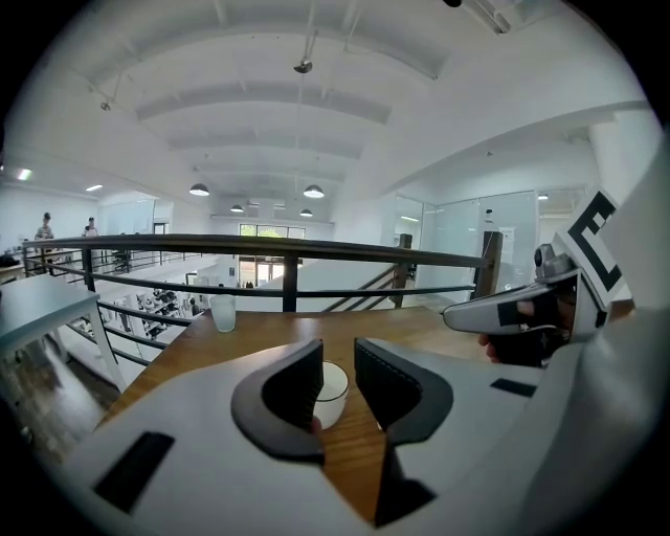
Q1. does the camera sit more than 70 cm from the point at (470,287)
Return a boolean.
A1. true

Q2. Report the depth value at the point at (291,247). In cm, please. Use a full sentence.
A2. The estimated depth of the point at (291,247) from the camera is 62.3 cm.

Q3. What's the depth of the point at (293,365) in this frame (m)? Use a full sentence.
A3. The point at (293,365) lies at roughly 0.073 m from the camera.

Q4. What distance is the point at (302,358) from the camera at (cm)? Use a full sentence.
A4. Along the camera's viewing axis, the point at (302,358) is 7.9 cm out.

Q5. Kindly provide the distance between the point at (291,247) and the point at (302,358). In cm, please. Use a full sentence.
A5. In the real scene, the point at (291,247) and the point at (302,358) are separated by 58.3 cm, point to point.

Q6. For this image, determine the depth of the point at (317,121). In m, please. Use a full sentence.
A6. Relative to the camera, the point at (317,121) sits at a depth of 2.535 m.

